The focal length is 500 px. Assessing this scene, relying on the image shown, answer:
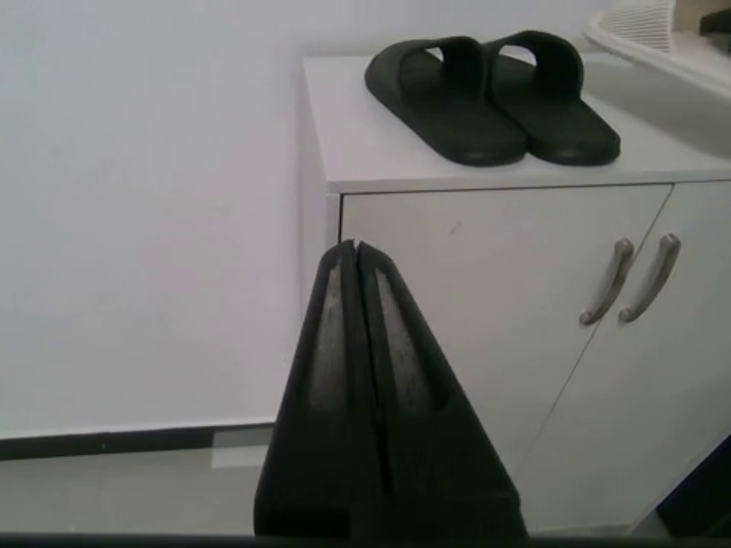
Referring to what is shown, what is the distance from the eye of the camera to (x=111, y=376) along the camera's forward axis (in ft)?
2.37

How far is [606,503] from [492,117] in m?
0.59

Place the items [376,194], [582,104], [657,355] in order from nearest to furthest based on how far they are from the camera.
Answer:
[376,194]
[582,104]
[657,355]

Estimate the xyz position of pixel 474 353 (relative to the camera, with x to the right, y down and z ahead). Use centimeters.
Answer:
(9.0, 6.8, 43.2)

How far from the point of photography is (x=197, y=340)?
0.70 m

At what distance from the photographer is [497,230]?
0.35 metres

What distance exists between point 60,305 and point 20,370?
0.512 ft

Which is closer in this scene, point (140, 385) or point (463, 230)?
point (463, 230)

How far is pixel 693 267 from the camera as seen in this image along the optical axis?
0.42 metres

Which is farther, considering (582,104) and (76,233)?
(76,233)

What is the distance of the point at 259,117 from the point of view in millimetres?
527

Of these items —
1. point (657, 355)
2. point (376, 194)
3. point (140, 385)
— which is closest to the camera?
point (376, 194)

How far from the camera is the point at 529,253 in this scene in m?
0.37

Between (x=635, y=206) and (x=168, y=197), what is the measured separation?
1.520 feet

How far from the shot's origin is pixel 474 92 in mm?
391

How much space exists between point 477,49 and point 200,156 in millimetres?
311

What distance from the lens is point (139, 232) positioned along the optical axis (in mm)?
580

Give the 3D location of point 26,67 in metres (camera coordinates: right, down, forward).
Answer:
(-0.330, -0.201, 0.449)

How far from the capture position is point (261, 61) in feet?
1.63

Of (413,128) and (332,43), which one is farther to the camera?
(332,43)

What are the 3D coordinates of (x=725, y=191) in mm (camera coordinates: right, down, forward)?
(248, -58, 371)

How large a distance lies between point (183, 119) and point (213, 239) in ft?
0.50

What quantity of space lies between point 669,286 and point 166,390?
681mm
